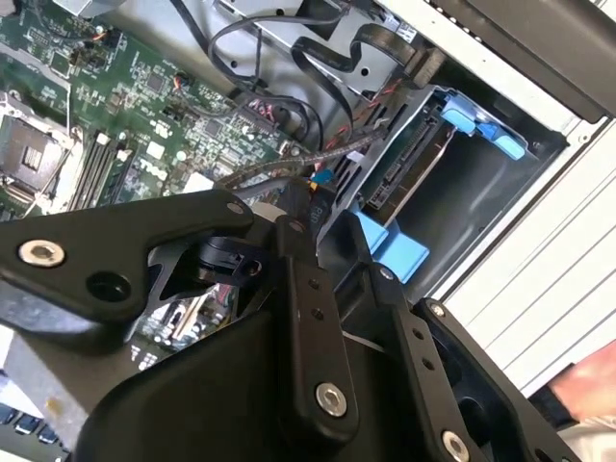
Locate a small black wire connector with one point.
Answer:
[317,192]

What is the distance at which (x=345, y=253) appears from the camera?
14.5cm

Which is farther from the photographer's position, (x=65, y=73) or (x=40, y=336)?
(x=65, y=73)

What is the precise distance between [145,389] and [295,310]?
0.034 meters

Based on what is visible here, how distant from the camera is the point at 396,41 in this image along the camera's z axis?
136 mm

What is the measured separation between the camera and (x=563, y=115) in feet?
0.568

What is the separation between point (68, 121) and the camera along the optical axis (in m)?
0.334

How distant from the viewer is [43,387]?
63 millimetres

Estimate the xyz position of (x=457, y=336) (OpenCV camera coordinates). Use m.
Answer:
(0.044, 0.031, 0.112)

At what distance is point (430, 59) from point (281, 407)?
122mm

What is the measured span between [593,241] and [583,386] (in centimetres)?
31.7

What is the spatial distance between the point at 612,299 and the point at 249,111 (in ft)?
1.351

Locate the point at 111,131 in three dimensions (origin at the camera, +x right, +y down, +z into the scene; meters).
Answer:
(-0.176, -0.088, 0.341)

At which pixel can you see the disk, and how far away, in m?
(413, 166), 0.200 m

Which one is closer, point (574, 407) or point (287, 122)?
point (287, 122)

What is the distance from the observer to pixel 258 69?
1.008 feet

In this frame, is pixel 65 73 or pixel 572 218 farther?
pixel 572 218

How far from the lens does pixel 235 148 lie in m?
0.340

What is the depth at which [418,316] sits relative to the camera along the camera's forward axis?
12.0 centimetres
